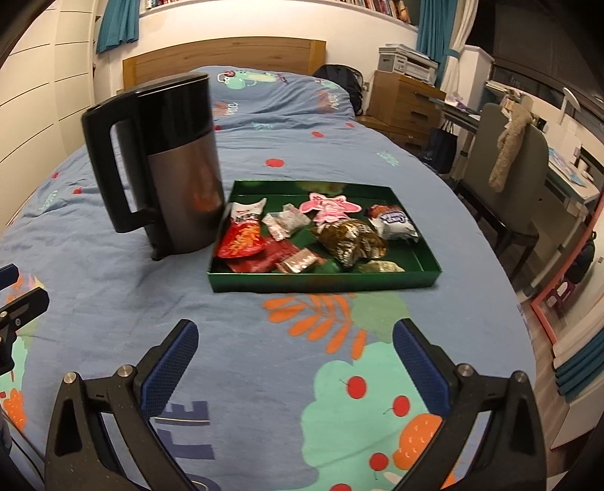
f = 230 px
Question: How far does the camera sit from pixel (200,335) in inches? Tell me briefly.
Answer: I'd estimate 8.6 inches.

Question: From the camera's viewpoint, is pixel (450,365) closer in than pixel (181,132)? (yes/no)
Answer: Yes.

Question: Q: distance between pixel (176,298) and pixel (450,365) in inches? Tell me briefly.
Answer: That's roughly 10.6 inches.

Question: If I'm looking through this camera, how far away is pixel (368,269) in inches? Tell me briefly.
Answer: Approximately 11.3 inches.

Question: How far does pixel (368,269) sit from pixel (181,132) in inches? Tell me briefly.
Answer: That's roughly 11.0 inches.

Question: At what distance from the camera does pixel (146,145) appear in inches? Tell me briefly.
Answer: I'd estimate 7.6 inches.

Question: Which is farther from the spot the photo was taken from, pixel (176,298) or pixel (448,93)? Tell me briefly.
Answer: Pixel (448,93), I'd say.

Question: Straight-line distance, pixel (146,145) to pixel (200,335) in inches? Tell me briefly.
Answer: 8.4 inches or so.

